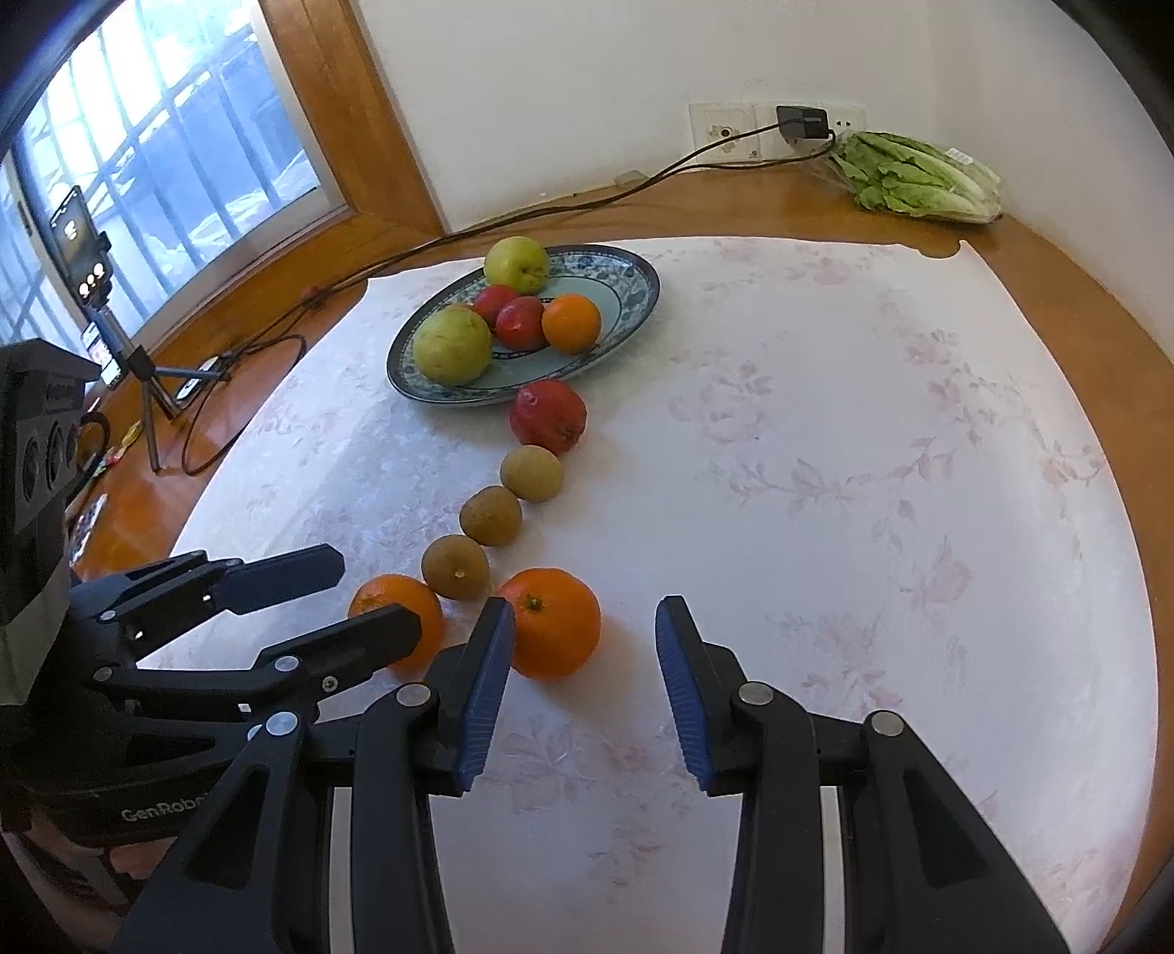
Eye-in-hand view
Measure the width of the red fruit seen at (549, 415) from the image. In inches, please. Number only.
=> 1.3
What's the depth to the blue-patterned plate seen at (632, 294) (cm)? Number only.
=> 25.8
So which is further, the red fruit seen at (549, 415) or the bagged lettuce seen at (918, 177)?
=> bagged lettuce
